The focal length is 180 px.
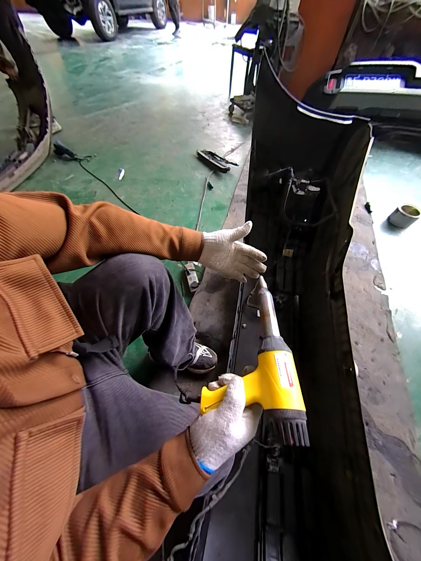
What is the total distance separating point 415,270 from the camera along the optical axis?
1004 mm

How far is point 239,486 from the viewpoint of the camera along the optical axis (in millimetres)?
548

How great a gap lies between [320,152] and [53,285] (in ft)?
3.697

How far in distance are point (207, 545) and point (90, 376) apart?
1.881 ft

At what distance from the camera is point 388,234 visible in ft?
3.894

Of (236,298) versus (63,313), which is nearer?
(63,313)

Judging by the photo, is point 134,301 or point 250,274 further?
point 250,274

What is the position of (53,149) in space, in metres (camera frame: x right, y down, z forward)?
(-1.429, -1.191, 1.623)

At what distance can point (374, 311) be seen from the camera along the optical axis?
85.7cm

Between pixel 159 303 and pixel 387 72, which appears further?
pixel 387 72

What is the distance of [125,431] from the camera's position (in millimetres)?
370

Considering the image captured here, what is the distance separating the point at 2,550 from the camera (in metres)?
0.140

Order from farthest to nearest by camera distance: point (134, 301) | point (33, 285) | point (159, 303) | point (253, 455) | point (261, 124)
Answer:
point (261, 124)
point (253, 455)
point (159, 303)
point (134, 301)
point (33, 285)

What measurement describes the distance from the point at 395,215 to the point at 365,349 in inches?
39.22

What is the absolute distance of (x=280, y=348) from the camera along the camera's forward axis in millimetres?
306

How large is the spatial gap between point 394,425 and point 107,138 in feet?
9.505

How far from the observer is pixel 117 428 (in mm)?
364

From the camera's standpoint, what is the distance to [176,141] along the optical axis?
1963 millimetres

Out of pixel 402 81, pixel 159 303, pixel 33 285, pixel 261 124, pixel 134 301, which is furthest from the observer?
pixel 402 81

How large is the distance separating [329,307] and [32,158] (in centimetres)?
237.0

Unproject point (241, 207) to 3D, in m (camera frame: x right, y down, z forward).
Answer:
(0.231, -0.548, 1.339)

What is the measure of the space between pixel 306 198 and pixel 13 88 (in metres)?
2.553

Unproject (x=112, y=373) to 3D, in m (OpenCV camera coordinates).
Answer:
(-0.220, 0.210, 0.402)
